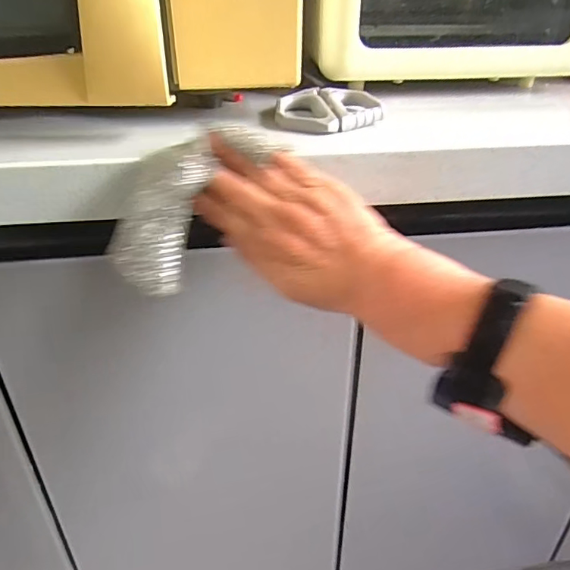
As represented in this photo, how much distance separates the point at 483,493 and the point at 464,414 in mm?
729

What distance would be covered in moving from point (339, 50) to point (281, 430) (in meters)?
0.570

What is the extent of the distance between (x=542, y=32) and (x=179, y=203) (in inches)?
17.75

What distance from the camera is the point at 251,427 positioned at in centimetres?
81.3

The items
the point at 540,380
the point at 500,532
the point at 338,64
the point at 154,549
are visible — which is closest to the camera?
the point at 540,380

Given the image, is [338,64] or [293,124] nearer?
[293,124]

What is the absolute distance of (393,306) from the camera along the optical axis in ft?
1.053

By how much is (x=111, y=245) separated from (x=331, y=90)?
0.251 m

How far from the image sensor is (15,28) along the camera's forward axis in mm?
574

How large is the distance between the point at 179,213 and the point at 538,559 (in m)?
0.917

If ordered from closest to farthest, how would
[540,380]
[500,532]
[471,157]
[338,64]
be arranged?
1. [540,380]
2. [471,157]
3. [338,64]
4. [500,532]

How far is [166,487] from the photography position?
2.643 feet

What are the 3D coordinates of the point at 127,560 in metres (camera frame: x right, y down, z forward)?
(-0.244, 0.428, 0.783)

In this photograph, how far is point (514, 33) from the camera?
49.7 cm

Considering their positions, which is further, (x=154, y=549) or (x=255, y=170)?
(x=154, y=549)

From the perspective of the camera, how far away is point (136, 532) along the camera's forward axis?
0.794 meters

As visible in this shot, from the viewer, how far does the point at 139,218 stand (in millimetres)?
341

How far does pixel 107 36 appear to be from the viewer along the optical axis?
323 mm

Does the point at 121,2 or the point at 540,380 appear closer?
the point at 540,380

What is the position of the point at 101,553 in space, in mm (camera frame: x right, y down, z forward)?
(-277, 407, 764)

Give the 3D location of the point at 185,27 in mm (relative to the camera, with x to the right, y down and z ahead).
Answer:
(-75, -193, 378)

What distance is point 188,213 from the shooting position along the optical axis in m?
0.341

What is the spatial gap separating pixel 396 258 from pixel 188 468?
0.620 metres
